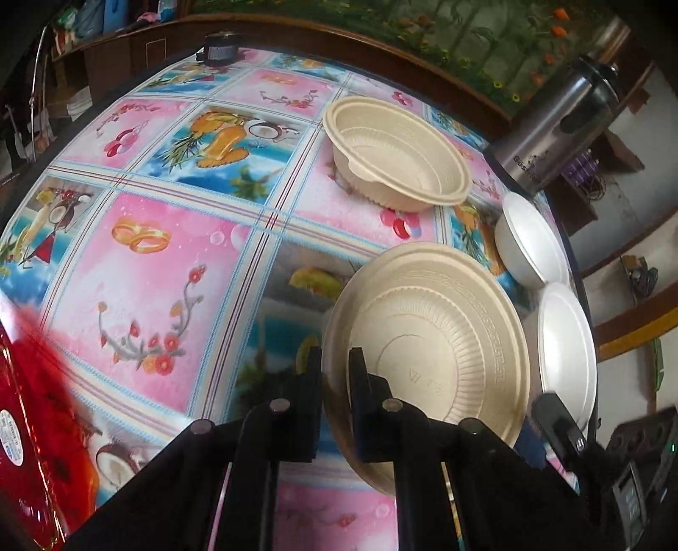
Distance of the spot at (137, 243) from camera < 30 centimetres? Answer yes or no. Yes.
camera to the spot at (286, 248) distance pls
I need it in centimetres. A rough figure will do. 17 centimetres.
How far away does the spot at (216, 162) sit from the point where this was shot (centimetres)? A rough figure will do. 18 centimetres.
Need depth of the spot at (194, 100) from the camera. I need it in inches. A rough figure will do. 8 inches.
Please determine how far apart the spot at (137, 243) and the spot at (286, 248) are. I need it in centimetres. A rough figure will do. 11 centimetres.
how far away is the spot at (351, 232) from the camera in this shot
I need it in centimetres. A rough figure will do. 19 centimetres.
